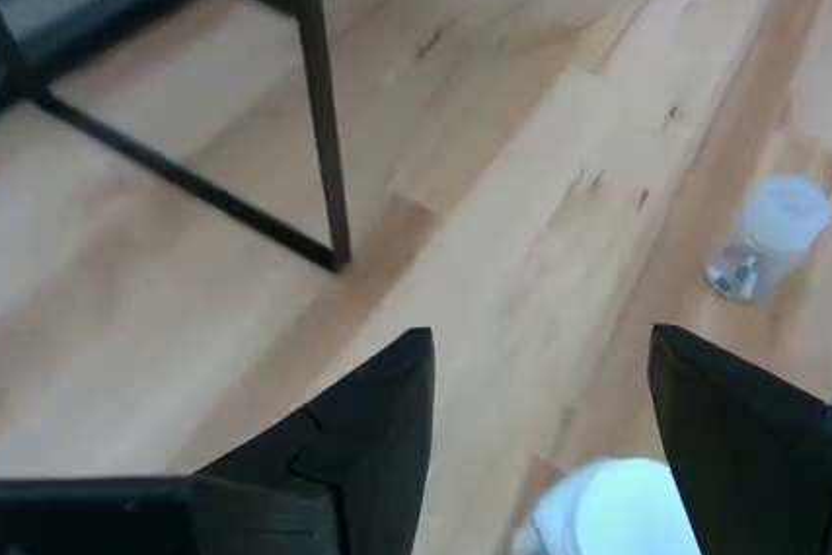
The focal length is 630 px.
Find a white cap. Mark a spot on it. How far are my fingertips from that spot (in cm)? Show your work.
Where the fingertips would meet: pixel (542, 357), depth ≈ 11.0 cm
White cap: pixel (786, 217), depth ≈ 27.2 cm
Forward = object depth − fingertip depth = 27.2 − 11.0 = 16.2 cm
Right of the fingertips ≈ 12.1 cm
Down from the fingertips ≈ -3.2 cm
Distance = √(forward² + right² + down²) = √(16.2² + 12.1² + (-3.2)²) = 20.5 cm
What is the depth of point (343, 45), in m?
0.394
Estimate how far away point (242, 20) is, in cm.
39.8
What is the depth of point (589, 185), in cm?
35.0
